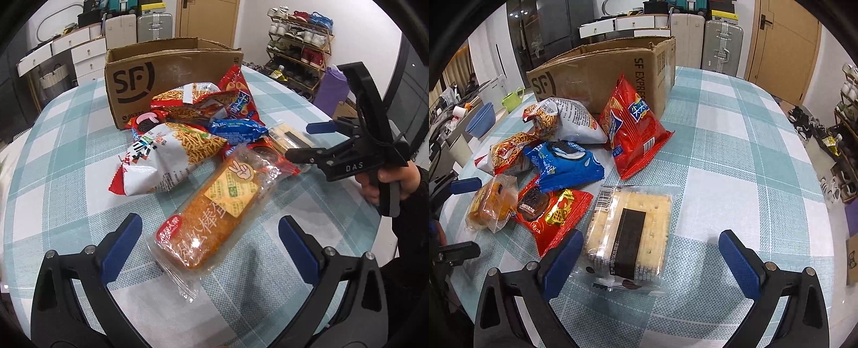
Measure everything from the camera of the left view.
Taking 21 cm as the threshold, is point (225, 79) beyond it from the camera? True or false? true
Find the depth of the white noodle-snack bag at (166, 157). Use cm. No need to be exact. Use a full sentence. In this image, the depth of the white noodle-snack bag at (166, 157) is roughly 16 cm.
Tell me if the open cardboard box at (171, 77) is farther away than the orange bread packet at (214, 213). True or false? true
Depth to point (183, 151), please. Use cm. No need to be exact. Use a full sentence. The estimated depth of point (183, 151) from the camera is 16 cm.
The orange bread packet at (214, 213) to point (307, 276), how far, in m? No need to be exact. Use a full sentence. The distance from the orange bread packet at (214, 213) to point (307, 276) is 0.09 m.
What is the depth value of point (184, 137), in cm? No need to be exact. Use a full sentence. Looking through the camera, point (184, 137) is about 16 cm away.
